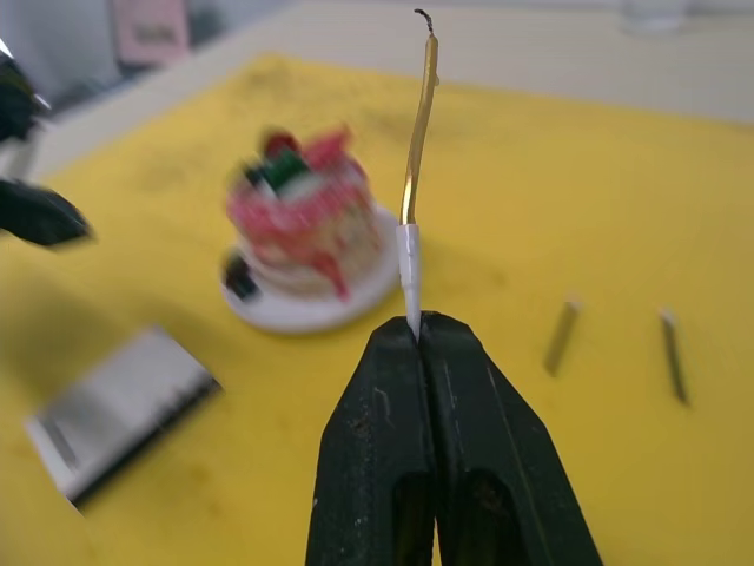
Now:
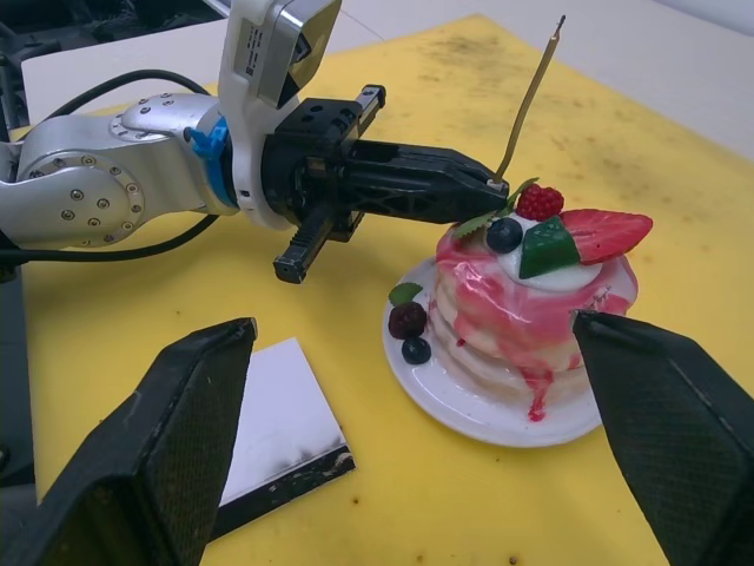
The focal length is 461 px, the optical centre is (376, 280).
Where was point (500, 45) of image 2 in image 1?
[285, 69]
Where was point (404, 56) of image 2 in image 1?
[211, 102]
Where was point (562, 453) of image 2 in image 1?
[376, 318]
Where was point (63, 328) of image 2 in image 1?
out of view
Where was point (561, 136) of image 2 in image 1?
[345, 116]
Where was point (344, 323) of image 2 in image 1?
[196, 302]
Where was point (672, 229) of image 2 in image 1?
[436, 149]
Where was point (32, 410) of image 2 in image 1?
out of view
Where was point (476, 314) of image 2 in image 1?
[259, 236]
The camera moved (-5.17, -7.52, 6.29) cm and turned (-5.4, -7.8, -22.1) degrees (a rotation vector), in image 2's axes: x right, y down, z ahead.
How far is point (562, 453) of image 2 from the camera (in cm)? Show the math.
Same point in image 1: (376, 318)
Lens distortion: small
Corrected for the turn = (376, 318) rotated by (5.4, 7.8, 22.1) degrees = (431, 285)
Parallax in y = 285 - 453 = -168 px
Pixels from centre = 285 - 280 = 5 px
Depth = (focal length × move down - pixels from centre × move ahead) / parallax = (461 × (-7.52) - 5 × 6.29) / (-168) = (-3466.72 - 31.45) / (-168) = -3498.17 / (-168) = 20.8 cm
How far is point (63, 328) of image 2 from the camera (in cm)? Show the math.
Same point in image 1: out of view, so can't triangulate
Depth by eye ≈ 24.9 cm
